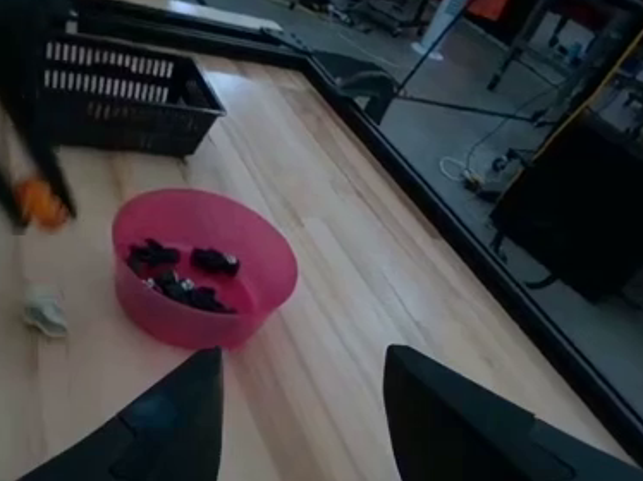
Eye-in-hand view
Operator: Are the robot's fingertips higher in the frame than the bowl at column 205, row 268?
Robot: No.
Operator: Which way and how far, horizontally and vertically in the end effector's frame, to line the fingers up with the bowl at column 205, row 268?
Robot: It's 4.1 centimeters to the left and 8.1 centimeters down.
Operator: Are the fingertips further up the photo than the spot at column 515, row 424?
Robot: Yes.
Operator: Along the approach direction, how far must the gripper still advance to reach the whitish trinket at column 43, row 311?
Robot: Approximately 19.1 centimeters.
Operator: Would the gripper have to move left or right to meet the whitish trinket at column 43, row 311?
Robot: I'd say left.
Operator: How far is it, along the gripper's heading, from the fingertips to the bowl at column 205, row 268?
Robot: Approximately 27.4 centimeters.
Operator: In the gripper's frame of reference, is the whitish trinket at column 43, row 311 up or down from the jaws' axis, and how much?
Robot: Shift 7.6 centimeters down.
